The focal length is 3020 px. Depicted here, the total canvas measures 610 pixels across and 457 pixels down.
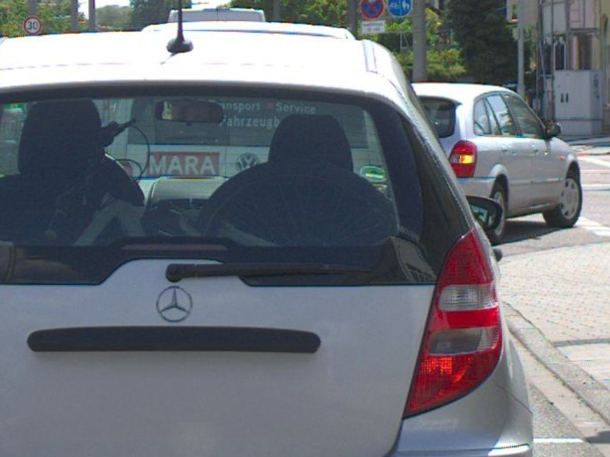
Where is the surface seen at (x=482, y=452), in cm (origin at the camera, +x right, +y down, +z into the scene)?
(40, 51, 691)

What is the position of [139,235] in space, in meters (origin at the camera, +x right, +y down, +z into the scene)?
(-0.41, 0.02, 7.54)

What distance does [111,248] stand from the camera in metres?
7.82

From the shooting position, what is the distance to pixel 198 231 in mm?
7823

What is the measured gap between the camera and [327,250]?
22.4 feet

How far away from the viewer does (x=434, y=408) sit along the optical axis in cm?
690

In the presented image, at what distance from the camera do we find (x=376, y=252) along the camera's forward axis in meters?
6.98

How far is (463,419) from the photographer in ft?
22.9

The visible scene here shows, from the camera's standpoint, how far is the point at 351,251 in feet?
22.6

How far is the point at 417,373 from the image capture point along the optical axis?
6888 millimetres

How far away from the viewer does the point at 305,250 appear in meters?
6.85
